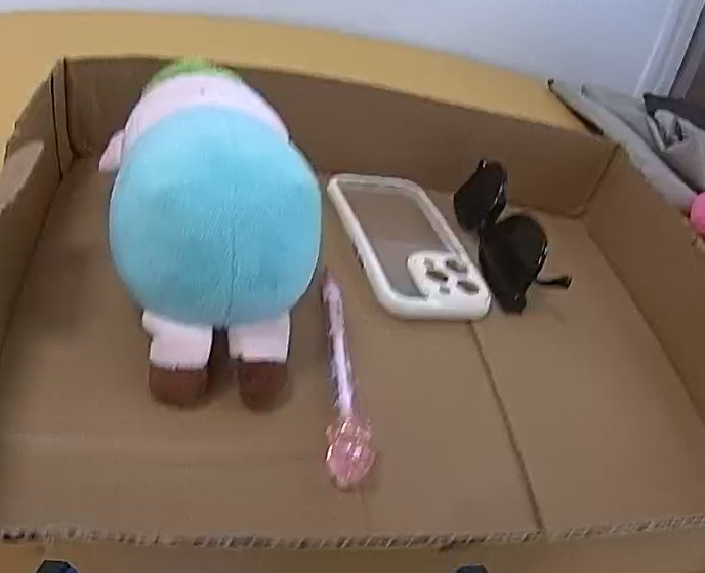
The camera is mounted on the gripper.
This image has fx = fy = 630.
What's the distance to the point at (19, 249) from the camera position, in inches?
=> 12.0 in
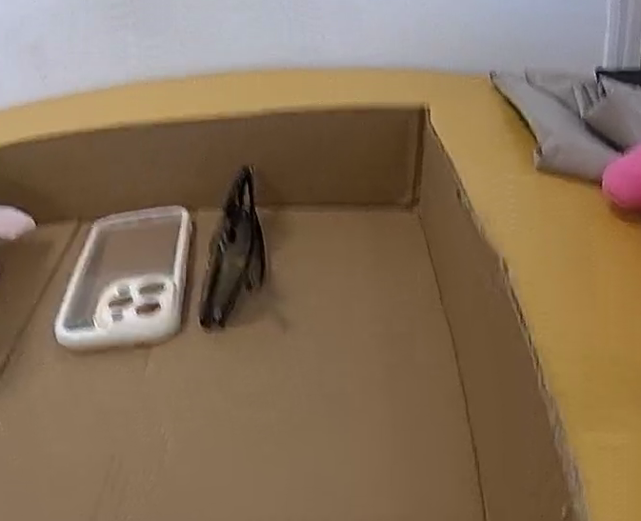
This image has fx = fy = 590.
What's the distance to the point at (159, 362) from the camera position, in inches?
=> 11.8 in
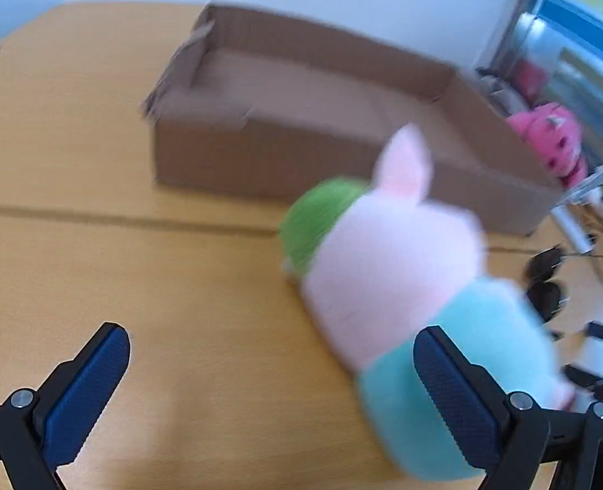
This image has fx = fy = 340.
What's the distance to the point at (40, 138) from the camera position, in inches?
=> 10.9 in
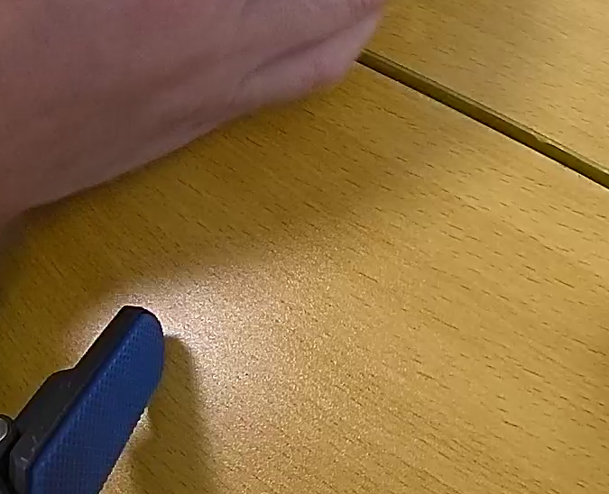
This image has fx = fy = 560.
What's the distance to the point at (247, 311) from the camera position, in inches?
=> 4.8 in
